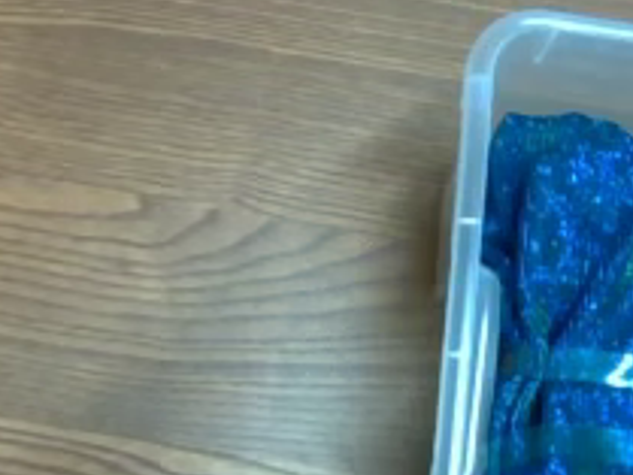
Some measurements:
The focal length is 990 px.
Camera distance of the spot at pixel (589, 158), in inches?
The spot at pixel (589, 158) sits about 15.7 in away.
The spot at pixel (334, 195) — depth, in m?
The spot at pixel (334, 195) sits about 0.509 m away.
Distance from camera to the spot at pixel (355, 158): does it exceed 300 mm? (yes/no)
yes
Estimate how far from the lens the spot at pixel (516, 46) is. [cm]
Depth: 39.3 cm.
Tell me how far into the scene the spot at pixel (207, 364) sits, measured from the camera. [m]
I'd estimate 0.481 m.
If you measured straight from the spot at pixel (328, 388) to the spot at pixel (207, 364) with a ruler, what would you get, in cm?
~6.1 cm
